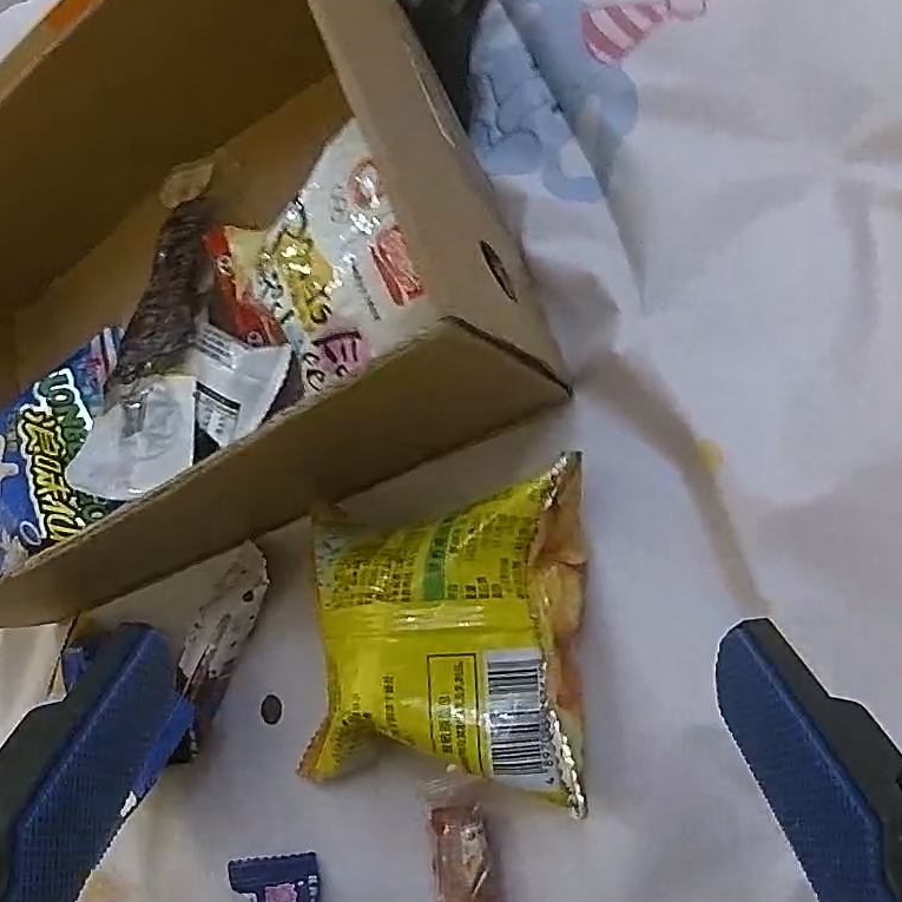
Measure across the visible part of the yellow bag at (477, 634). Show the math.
Real size ≈ 6.4 cm
Edge pixels: (322, 634), (574, 634)
Size in the image = 574 - 322 = 252 px
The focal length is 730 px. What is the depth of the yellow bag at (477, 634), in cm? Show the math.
Depth = focal length × real size / size in the image = 730 × 6.4 / 252 = 18.5 cm
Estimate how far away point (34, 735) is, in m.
0.074
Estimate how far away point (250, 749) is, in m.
0.230
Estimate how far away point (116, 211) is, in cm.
31.9
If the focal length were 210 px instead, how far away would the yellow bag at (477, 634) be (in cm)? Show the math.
Depth = focal length × real size / size in the image = 210 × 6.4 / 252 = 5.3 cm
